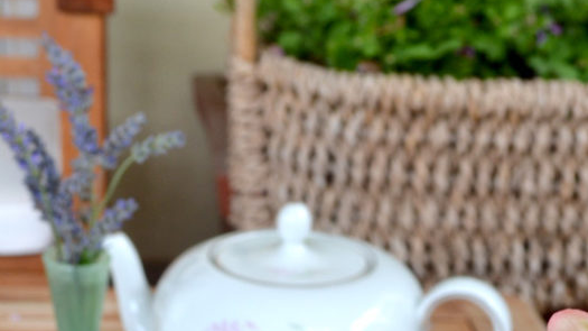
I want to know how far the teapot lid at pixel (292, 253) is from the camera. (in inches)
about 36.3 in
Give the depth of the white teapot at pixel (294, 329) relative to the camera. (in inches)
about 34.8 in
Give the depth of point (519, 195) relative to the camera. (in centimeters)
about 122.6 cm
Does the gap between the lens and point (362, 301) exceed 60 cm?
yes
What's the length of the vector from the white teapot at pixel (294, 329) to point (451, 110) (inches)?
about 13.8 in
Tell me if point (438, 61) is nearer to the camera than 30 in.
no
